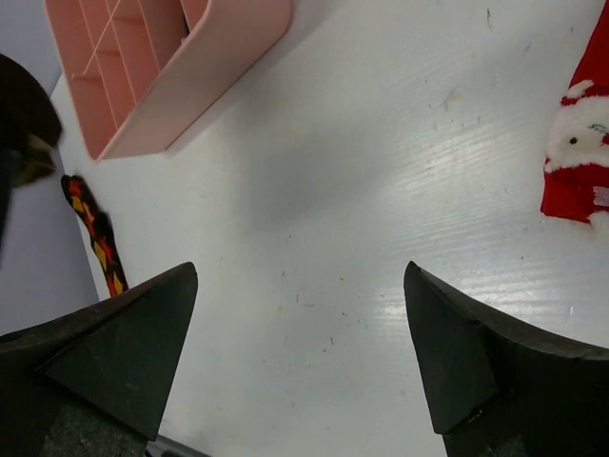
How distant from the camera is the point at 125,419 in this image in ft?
0.310

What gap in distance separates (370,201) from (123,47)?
319 millimetres

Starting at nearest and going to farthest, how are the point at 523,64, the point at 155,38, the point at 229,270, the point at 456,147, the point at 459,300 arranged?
the point at 459,300 < the point at 523,64 < the point at 456,147 < the point at 155,38 < the point at 229,270

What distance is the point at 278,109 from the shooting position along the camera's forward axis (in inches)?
13.24

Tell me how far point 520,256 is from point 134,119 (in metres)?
0.347

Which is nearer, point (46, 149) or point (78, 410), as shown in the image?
point (78, 410)

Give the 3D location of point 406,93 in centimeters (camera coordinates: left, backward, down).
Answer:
(-6.4, -25.3, -9.0)

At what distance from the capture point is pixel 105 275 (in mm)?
699

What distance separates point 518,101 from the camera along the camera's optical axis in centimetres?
20.9

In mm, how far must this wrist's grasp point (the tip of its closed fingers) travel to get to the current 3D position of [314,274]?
194

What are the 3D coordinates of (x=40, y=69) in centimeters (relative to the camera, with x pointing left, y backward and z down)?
(49.1, -66.9, -28.5)

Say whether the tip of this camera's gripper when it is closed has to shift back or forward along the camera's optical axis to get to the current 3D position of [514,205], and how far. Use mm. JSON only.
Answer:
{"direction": "forward", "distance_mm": 71}

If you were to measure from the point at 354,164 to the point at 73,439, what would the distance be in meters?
0.248

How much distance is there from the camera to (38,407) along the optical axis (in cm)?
6.5

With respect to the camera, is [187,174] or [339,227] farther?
[187,174]

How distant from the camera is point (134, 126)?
373mm

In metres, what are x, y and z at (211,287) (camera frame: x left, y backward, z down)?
(0.126, -0.468, 0.076)

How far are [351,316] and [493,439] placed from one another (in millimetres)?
246

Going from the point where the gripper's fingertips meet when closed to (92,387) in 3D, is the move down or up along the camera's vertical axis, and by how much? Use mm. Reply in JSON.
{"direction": "down", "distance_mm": 17}

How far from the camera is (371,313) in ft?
1.003

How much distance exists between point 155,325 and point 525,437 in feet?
0.318

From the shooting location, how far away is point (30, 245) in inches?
29.66

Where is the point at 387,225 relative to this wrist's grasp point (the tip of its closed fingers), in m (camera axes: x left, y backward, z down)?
(-0.062, -0.131, -0.019)

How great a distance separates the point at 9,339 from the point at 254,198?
0.310 meters

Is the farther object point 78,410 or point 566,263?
point 566,263

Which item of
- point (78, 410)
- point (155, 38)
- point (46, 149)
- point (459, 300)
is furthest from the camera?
point (155, 38)

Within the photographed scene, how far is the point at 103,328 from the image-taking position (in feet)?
0.277
